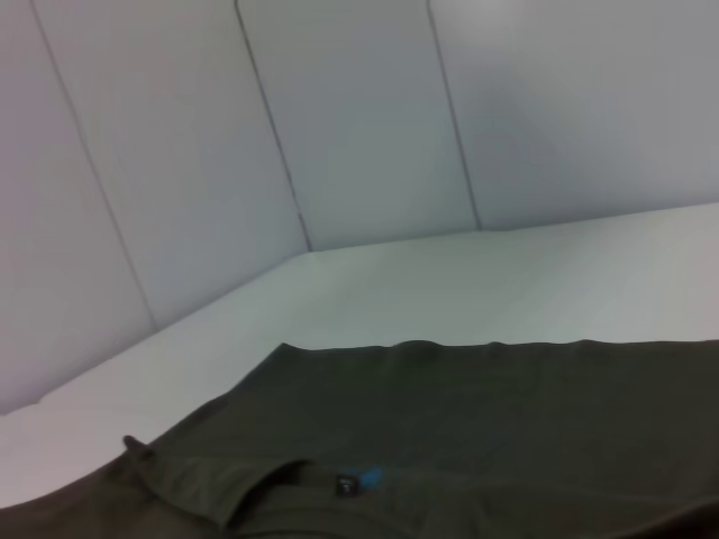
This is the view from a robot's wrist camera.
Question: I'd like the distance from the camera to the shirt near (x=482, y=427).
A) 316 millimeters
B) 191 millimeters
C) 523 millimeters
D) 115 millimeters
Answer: C)

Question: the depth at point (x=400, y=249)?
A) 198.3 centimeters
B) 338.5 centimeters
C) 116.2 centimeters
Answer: C)

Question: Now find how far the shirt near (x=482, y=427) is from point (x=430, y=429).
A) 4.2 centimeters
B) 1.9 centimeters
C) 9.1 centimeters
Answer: A)

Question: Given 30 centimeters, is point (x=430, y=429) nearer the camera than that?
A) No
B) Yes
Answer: A)

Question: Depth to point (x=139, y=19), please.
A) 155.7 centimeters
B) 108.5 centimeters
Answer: B)

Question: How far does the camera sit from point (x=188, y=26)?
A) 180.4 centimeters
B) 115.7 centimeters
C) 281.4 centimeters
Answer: B)

